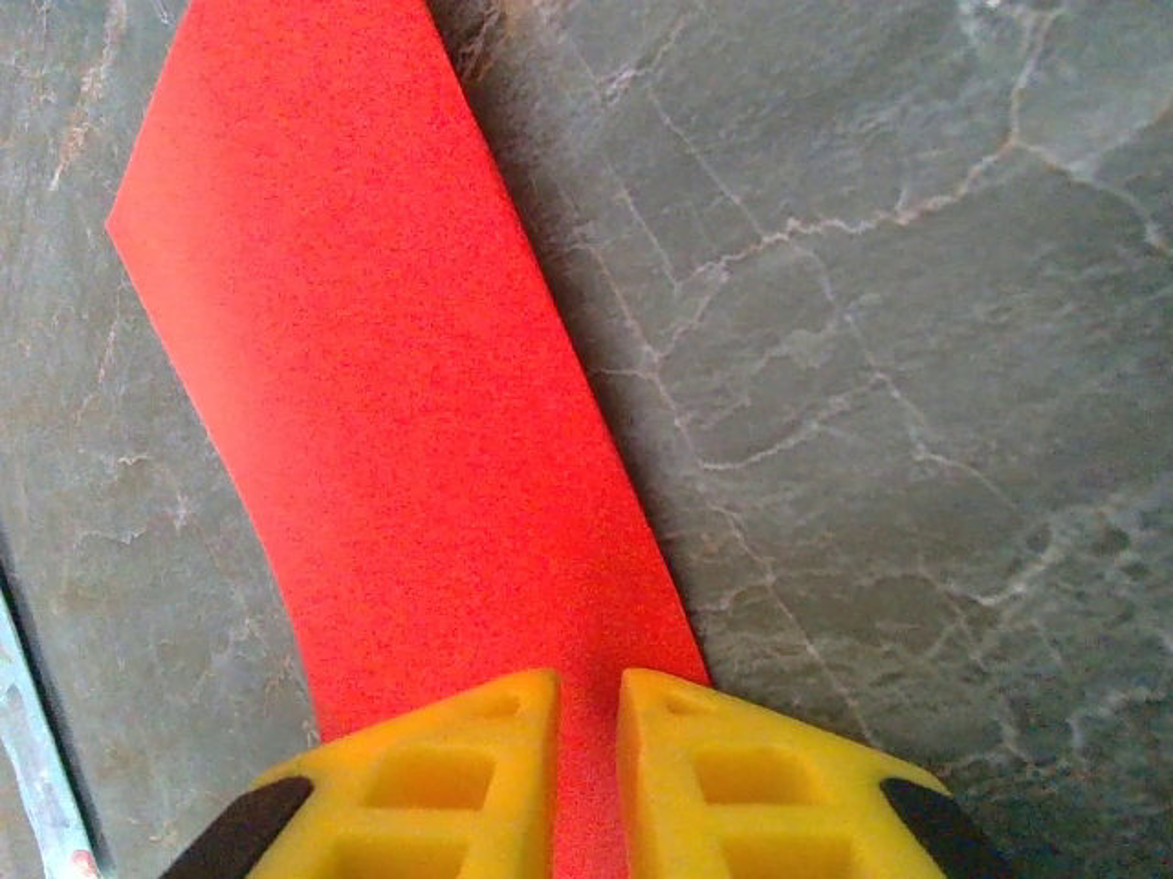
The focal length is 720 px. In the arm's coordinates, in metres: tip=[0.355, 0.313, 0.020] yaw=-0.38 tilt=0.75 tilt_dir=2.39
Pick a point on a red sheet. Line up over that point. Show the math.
Red sheet: pixel (316, 229)
Spot straight below the gripper: (596, 702)
Offset right in the picture ≈ -0.052 m
Offset up in the picture ≈ 0.062 m
Picture right, in the arm's axes = (cos(yaw), sin(yaw)) = (cos(-0.38), sin(-0.38)) = (0.929, -0.371)
Picture up, in the arm's axes = (-sin(yaw), cos(yaw)) = (0.371, 0.929)
Move = offset right × picture right + offset up × picture up = -0.052 × (0.929, -0.371) + 0.062 × (0.371, 0.929) = (-0.025, 0.077) m
Target = tip + move = (0.355, 0.313) + (-0.025, 0.077) = (0.330, 0.390) m
Distance to move = √((-0.025)² + 0.077²) = 0.081 m
Lined up to begin with (within 0.02 m)? 0.081 ≥ 0.02, so no
